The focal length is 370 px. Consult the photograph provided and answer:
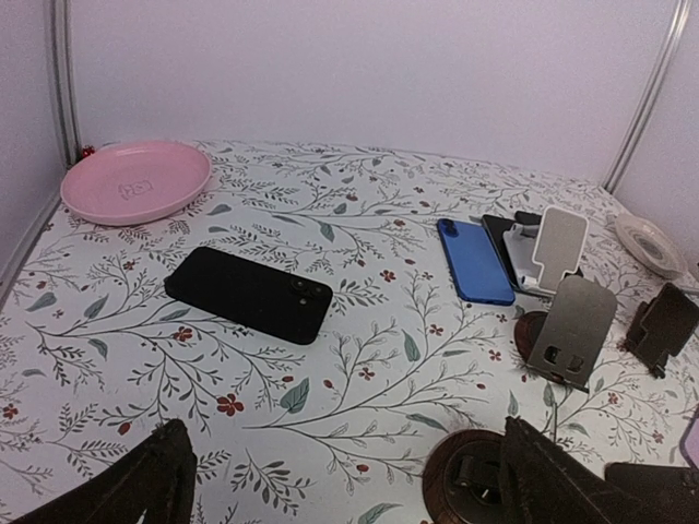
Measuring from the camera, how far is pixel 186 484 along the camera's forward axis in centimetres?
8.4

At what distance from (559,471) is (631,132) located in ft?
3.284

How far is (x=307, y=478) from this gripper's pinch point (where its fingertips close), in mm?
155

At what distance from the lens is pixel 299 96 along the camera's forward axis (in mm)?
556

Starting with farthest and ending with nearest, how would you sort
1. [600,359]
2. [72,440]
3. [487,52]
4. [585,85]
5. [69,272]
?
[585,85], [487,52], [600,359], [69,272], [72,440]

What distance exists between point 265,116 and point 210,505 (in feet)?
1.779

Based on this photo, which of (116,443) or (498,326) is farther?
(498,326)

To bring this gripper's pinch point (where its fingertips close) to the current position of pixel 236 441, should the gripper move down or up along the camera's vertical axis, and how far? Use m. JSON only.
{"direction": "down", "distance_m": 0.073}

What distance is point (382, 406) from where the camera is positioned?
0.267 metres

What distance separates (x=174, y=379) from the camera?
0.250 meters

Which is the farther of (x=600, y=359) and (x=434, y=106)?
(x=434, y=106)

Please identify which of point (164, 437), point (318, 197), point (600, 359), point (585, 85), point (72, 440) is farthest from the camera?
point (585, 85)

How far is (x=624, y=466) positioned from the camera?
230mm

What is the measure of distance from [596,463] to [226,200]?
48.7cm

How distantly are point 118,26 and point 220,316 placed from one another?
0.465m

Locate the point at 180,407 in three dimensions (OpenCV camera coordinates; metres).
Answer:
(-0.118, 0.108, 0.234)

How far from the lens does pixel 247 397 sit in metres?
0.253

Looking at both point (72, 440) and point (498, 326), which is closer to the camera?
point (72, 440)

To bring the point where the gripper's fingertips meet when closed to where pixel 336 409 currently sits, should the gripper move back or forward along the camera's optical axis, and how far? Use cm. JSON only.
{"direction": "forward", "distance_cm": 16.5}

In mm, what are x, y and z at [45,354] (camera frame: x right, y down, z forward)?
(-248, 80, 231)

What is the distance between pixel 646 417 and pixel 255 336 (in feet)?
1.331

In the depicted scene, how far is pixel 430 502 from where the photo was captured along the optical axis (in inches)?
8.18

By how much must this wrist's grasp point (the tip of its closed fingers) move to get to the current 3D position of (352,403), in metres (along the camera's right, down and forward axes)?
(0.004, 0.058, 0.172)

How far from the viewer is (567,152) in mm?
731

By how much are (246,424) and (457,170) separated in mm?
556

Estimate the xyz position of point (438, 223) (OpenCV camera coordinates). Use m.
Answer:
(0.120, -0.044, 0.471)

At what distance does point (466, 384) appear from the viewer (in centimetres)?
29.3
